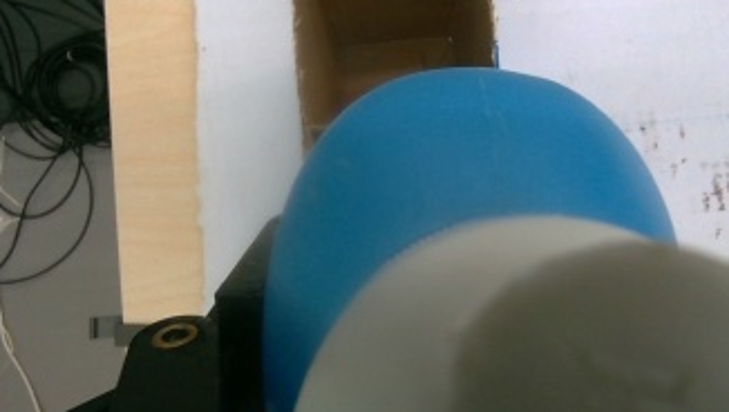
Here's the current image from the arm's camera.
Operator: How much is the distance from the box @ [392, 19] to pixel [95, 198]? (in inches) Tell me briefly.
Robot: The straight-line distance between the box @ [392, 19] and pixel [95, 198] is 39.7 in.
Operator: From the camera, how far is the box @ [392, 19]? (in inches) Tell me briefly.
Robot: The box @ [392, 19] sits 14.1 in from the camera.
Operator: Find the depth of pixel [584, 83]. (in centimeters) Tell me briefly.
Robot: Pixel [584, 83] sits 38.8 cm from the camera.
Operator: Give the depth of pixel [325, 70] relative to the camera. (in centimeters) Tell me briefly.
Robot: The camera sees pixel [325, 70] at a depth of 32.9 cm.
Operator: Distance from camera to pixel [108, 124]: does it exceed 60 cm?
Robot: Yes.
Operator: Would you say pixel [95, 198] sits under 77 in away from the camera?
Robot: Yes.
